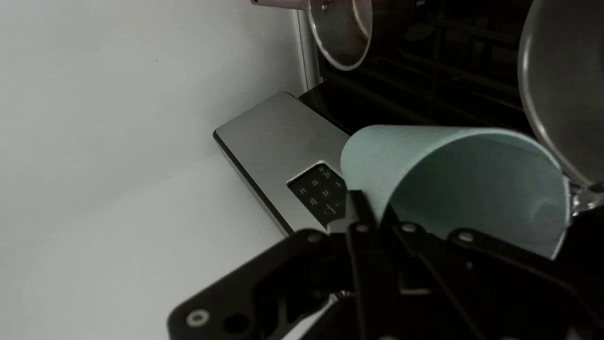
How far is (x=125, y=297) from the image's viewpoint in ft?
1.924

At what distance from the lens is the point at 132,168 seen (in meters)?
0.750

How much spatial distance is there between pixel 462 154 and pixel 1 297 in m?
0.813

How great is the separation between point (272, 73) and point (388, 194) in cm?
72.4

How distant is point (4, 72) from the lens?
1.829 ft

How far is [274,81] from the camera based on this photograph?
2.714 feet

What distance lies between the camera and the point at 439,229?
8.28 inches

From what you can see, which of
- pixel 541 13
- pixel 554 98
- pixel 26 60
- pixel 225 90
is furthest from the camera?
pixel 225 90

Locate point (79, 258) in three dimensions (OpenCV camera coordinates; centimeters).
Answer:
(-43.4, 16.6, 66.9)

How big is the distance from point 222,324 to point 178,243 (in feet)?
2.024

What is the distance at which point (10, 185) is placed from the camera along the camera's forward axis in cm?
64.4

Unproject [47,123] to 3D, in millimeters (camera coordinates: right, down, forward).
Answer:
(-463, -89, 624)

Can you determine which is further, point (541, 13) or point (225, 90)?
point (225, 90)

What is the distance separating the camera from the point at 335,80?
27.40 inches

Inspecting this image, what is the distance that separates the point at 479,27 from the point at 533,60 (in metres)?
0.166

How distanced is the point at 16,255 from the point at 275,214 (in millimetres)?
587

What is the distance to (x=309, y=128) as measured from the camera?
629mm

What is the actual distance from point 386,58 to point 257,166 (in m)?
0.274

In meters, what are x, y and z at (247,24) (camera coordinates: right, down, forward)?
(-0.117, -0.308, 0.721)

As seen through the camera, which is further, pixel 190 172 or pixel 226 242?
pixel 190 172

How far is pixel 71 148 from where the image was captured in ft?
2.189

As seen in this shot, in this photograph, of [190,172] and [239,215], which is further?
[190,172]

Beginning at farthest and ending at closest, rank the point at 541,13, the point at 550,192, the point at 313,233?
the point at 541,13, the point at 550,192, the point at 313,233
